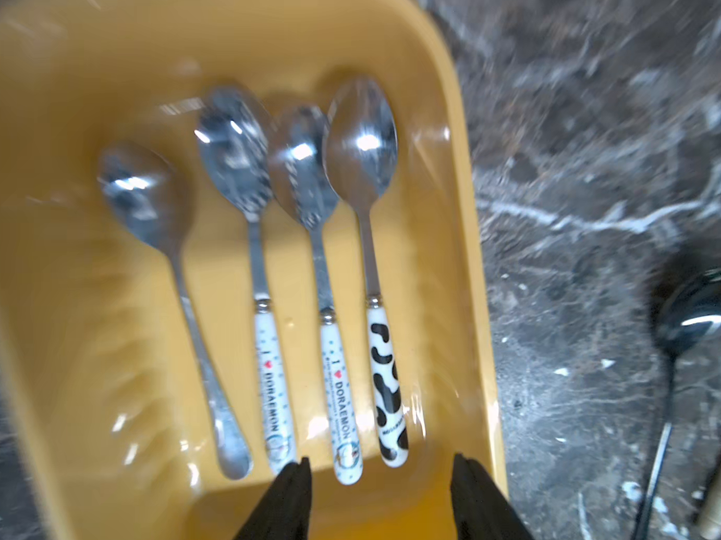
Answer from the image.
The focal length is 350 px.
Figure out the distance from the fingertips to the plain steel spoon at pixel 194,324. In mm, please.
126 millimetres
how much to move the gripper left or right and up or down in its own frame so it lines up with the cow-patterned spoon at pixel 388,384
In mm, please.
right 6 millimetres / down 42 millimetres
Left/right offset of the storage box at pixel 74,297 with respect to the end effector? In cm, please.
left 12.3 centimetres
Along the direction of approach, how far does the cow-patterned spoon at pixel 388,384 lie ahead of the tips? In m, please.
0.078 metres
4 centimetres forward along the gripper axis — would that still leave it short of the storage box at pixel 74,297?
yes
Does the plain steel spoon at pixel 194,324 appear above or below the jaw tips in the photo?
above
